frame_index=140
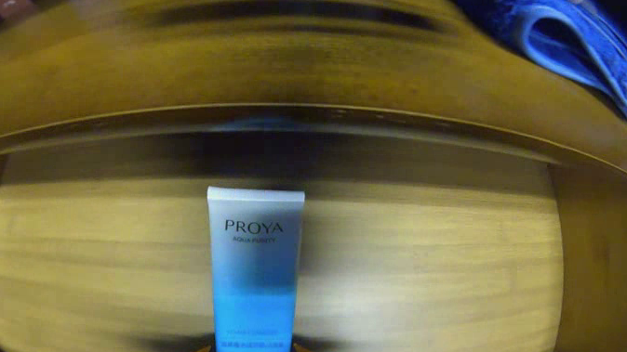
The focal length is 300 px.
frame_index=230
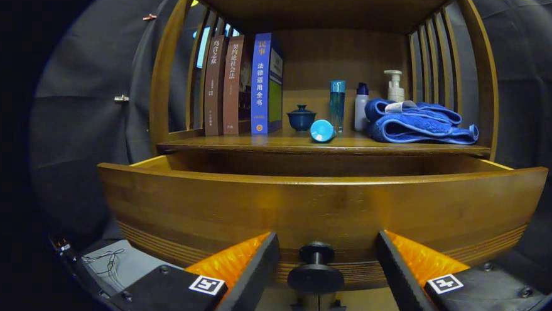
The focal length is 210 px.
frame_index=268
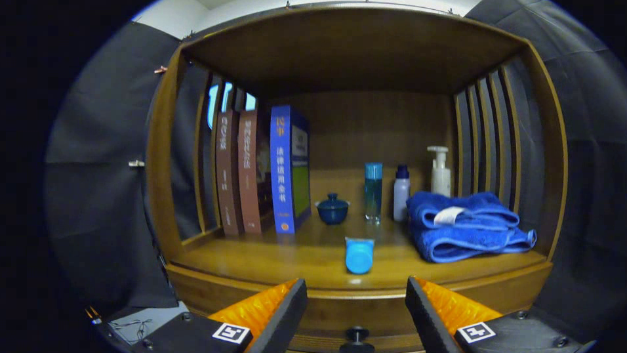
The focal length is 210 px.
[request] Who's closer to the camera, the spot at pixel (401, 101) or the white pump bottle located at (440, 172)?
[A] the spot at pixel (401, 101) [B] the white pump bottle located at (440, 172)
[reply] [B] the white pump bottle located at (440, 172)
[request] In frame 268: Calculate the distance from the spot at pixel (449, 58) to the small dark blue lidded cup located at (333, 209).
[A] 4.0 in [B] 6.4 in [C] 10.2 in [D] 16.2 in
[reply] [D] 16.2 in
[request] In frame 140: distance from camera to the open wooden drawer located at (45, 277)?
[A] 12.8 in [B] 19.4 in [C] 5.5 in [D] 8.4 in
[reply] [C] 5.5 in
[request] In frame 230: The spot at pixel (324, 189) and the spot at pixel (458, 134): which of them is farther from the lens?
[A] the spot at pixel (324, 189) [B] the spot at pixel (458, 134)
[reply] [B] the spot at pixel (458, 134)
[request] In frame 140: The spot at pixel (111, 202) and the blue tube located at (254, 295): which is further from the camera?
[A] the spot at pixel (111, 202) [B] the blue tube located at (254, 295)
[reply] [A] the spot at pixel (111, 202)
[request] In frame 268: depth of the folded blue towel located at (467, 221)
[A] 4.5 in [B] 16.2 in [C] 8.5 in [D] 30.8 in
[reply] [C] 8.5 in
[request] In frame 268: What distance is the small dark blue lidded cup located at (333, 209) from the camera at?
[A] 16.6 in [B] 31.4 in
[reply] [A] 16.6 in
